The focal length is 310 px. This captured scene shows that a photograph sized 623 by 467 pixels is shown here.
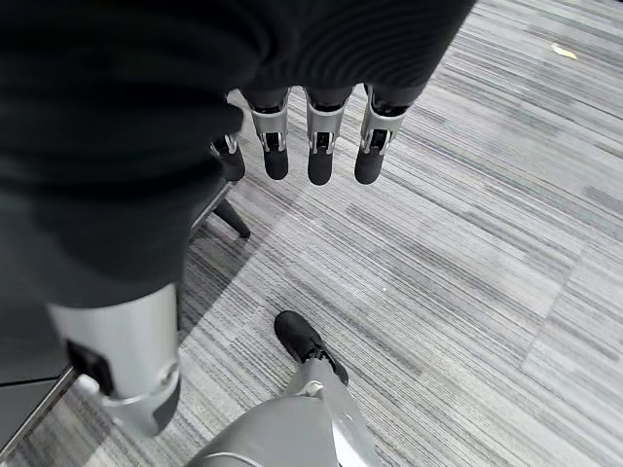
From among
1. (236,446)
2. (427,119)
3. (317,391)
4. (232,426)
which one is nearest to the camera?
(236,446)

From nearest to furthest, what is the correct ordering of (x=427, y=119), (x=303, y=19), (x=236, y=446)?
(x=303, y=19)
(x=236, y=446)
(x=427, y=119)

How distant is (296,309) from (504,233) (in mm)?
453

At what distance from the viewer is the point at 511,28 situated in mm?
807

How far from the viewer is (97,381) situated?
77 millimetres

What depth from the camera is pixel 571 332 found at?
1.811 ft

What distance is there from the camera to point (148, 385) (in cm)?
8.2

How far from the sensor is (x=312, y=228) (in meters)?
0.697

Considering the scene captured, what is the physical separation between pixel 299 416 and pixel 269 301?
0.437m

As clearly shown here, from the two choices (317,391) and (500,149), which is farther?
(500,149)

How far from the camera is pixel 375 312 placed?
2.013 ft

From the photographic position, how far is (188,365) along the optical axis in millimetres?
633

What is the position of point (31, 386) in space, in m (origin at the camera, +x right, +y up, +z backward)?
(-0.339, -0.178, -0.391)

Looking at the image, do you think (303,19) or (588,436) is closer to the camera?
(303,19)

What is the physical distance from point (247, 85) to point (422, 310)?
1.999 ft

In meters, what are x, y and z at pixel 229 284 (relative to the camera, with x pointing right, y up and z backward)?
(-0.151, -0.082, -0.681)

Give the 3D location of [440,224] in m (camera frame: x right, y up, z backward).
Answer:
(0.303, 0.050, -0.657)

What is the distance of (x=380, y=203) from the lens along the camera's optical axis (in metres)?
0.694

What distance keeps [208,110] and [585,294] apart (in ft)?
2.481

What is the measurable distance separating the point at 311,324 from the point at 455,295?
28.5 centimetres

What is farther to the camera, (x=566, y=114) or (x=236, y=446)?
(x=566, y=114)

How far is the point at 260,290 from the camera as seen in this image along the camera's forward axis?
2.180 ft
